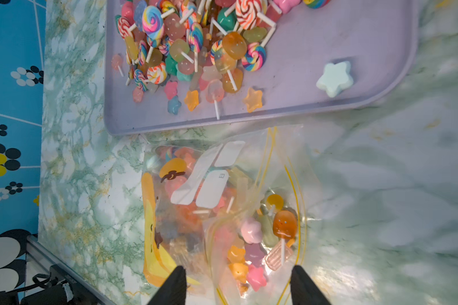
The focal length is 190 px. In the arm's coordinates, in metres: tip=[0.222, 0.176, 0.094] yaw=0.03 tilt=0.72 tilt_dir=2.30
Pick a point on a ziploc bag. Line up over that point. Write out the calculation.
Ziploc bag: pixel (278, 196)
Where the gripper would land: (278, 238)
Gap right in the image: about -0.002 m
Gap up in the image: about 0.032 m
Image right, in the arm's axes = (cos(yaw), sin(yaw)) = (cos(0.03), sin(0.03)) = (1.000, 0.030)
Image up, in the arm's axes = (-sin(yaw), cos(yaw)) = (-0.030, 1.000)
Move = gap right * image right + gap up * image up = -0.002 * (1.000, 0.030) + 0.032 * (-0.030, 1.000) = (-0.003, 0.032) m
New position = tip + move = (0.222, 0.176) + (-0.003, 0.032) = (0.219, 0.208) m
Distance to move = sqrt((-0.003)^2 + 0.032^2) = 0.032 m
Already lined up (within 0.02 m)? 0.032 >= 0.02, so no
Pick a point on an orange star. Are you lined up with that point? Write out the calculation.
Orange star: pixel (253, 100)
Where the gripper would land: (278, 238)
Gap right in the image: about -0.023 m
Gap up in the image: about 0.115 m
Image right, in the arm's axes = (cos(yaw), sin(yaw)) = (cos(0.03), sin(0.03)) = (1.000, 0.030)
Image up, in the arm's axes = (-sin(yaw), cos(yaw)) = (-0.030, 1.000)
Move = gap right * image right + gap up * image up = -0.023 * (1.000, 0.030) + 0.115 * (-0.030, 1.000) = (-0.026, 0.114) m
New position = tip + move = (0.222, 0.176) + (-0.026, 0.114) = (0.196, 0.290) m
Distance to move = sqrt((-0.026)^2 + 0.114^2) = 0.117 m
Lined up (within 0.02 m)? 0.117 >= 0.02, so no
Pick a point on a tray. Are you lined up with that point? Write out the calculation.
Tray: pixel (364, 32)
Where the gripper would land: (278, 238)
Gap right in the image: about 0.064 m
Gap up in the image: about 0.148 m
Image right, in the arm's axes = (cos(yaw), sin(yaw)) = (cos(0.03), sin(0.03)) = (1.000, 0.030)
Image up, in the arm's axes = (-sin(yaw), cos(yaw)) = (-0.030, 1.000)
Move = gap right * image right + gap up * image up = 0.064 * (1.000, 0.030) + 0.148 * (-0.030, 1.000) = (0.060, 0.150) m
New position = tip + move = (0.222, 0.176) + (0.060, 0.150) = (0.282, 0.326) m
Distance to move = sqrt(0.060^2 + 0.150^2) = 0.162 m
Lined up (within 0.02 m)? 0.162 >= 0.02, so no
